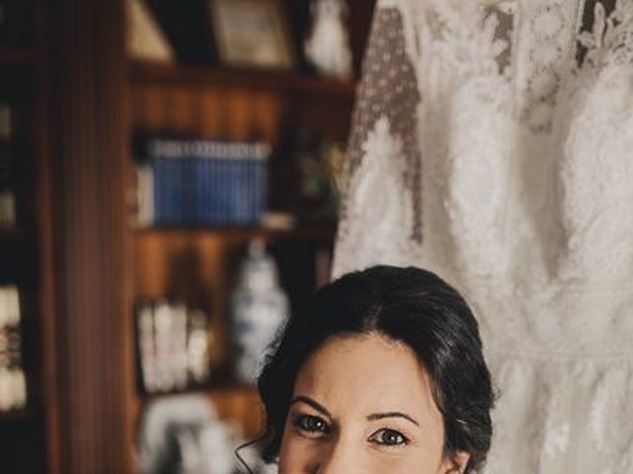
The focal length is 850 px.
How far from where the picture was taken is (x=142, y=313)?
2601 millimetres

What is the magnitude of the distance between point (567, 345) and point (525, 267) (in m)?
0.16

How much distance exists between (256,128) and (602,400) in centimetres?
190

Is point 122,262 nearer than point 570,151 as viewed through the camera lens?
No

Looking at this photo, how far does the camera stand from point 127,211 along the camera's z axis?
95.0 inches

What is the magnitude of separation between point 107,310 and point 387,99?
1136 millimetres

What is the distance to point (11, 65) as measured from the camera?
7.52 feet

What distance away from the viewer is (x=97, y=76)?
92.0 inches

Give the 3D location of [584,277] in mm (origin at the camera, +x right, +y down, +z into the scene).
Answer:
(453, 69, 1424)

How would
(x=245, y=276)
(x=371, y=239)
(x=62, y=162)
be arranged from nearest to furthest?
(x=371, y=239)
(x=62, y=162)
(x=245, y=276)

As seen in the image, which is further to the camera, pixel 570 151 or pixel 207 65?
pixel 207 65

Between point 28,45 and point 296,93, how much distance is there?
105 cm

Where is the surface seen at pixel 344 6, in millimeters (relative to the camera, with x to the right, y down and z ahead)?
(99, -823, 3007)

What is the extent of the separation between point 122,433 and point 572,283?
149 centimetres

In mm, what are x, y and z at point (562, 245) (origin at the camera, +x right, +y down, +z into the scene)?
(425, 15, 1452)

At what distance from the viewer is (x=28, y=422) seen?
2.44 meters

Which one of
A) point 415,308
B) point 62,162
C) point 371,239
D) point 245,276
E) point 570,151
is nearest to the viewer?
point 415,308

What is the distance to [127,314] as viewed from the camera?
2429 mm

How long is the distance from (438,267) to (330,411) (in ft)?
1.89

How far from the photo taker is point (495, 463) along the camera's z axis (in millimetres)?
1487

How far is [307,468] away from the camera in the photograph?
1134 mm

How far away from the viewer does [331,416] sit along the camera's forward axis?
1117mm

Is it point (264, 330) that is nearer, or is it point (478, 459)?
point (478, 459)
